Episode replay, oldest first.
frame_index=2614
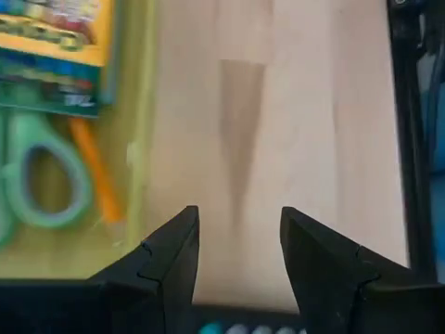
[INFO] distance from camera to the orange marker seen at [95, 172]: 180 mm.
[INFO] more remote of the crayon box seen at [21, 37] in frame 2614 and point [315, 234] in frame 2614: The crayon box seen at [21, 37] in frame 2614.
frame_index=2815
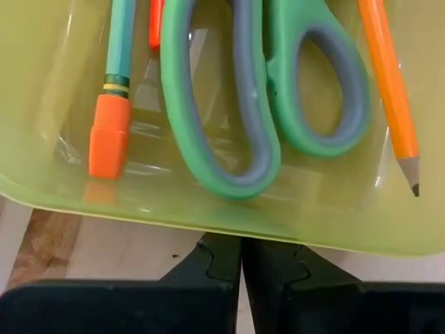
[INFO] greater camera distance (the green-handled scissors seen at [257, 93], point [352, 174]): Point [352, 174].
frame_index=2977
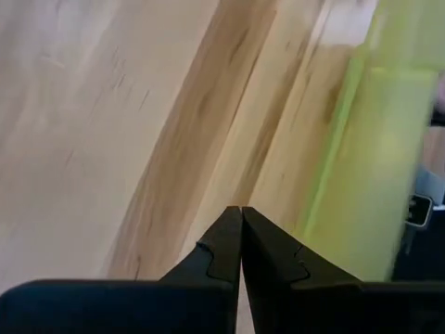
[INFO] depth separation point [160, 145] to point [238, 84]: 35 mm.
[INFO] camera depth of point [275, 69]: 221 mm.
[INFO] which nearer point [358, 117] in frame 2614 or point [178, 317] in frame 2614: Point [178, 317] in frame 2614.
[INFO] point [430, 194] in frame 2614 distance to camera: 240 mm.
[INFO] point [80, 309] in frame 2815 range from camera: 34 mm.
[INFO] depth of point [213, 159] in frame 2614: 210 mm.
